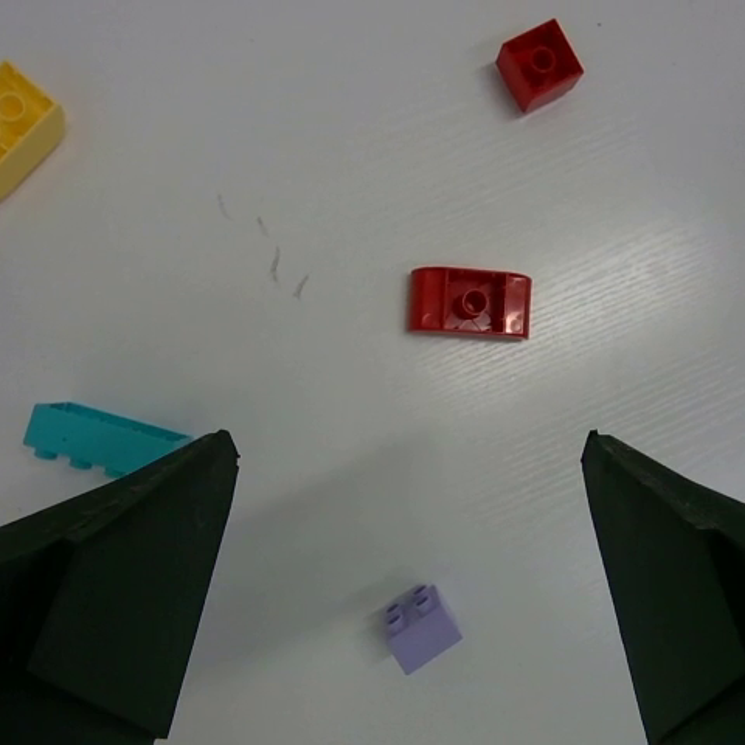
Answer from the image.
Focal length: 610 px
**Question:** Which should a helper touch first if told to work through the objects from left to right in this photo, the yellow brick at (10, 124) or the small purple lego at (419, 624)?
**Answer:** the yellow brick

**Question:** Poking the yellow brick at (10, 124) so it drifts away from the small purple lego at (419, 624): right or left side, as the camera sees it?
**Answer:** right

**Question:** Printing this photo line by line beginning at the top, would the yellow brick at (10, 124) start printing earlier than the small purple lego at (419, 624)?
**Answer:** yes

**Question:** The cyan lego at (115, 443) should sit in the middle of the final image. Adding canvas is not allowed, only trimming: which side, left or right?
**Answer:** right

